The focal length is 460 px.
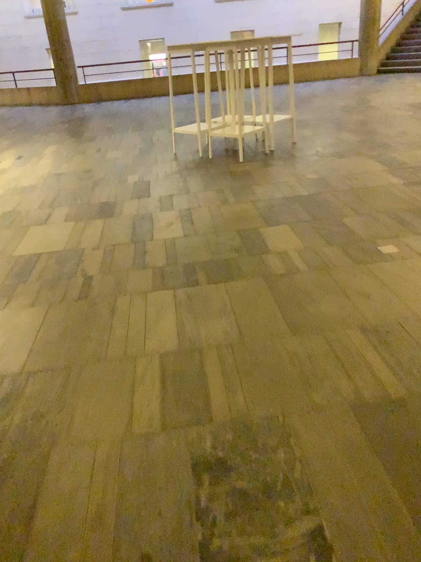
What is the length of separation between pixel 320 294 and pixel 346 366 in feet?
1.93

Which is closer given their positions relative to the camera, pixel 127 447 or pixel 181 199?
pixel 127 447

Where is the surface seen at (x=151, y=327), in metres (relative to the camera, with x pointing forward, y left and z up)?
(2.22, 0.28, -0.25)

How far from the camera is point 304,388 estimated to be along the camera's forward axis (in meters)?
1.73

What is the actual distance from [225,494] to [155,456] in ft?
0.89

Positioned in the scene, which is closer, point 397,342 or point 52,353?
point 397,342

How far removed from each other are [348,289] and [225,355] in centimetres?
80

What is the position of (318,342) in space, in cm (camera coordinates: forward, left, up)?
(199, -46, -29)

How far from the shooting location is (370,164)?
14.8 feet

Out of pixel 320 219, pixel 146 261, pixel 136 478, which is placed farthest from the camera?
pixel 320 219

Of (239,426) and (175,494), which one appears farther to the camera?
(239,426)

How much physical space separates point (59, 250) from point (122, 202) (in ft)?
3.40

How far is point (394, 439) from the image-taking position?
148 cm

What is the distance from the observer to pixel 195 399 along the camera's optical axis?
1726 mm

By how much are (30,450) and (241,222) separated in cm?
224

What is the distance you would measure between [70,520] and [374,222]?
264cm

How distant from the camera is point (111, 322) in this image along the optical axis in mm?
2283

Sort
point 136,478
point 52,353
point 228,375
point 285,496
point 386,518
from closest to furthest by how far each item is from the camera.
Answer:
point 386,518, point 285,496, point 136,478, point 228,375, point 52,353

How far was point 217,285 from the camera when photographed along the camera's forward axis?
99.9 inches

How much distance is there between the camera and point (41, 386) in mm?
1869

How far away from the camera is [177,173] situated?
480 cm

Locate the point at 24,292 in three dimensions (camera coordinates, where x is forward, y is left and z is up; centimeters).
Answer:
(267, 107, -10)

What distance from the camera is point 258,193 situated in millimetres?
4004
